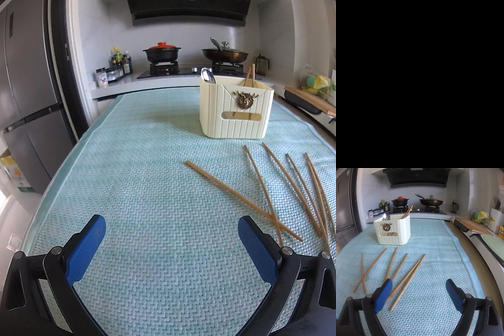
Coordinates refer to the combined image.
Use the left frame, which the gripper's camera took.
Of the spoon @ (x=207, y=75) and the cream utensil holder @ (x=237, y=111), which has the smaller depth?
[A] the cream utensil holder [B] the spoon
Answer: [A] the cream utensil holder
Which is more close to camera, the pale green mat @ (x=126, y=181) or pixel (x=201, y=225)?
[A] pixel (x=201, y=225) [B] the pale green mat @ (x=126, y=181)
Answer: [A] pixel (x=201, y=225)
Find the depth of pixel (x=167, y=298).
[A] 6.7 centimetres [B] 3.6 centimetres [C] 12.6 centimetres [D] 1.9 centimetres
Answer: [C] 12.6 centimetres
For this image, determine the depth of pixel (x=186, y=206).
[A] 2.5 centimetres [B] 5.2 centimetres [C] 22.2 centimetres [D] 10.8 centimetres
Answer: [C] 22.2 centimetres
